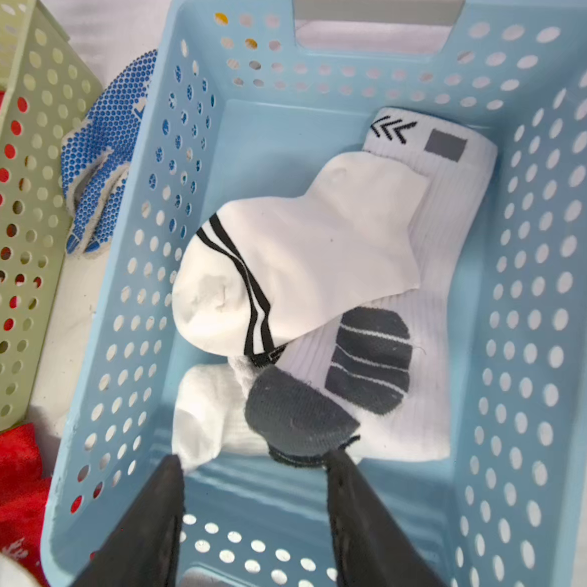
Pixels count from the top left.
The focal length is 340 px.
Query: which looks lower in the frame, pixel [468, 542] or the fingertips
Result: Pixel [468, 542]
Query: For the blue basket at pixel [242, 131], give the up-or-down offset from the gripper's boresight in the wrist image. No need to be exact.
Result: Up by 7cm
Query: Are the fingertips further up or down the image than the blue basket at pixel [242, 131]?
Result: Down
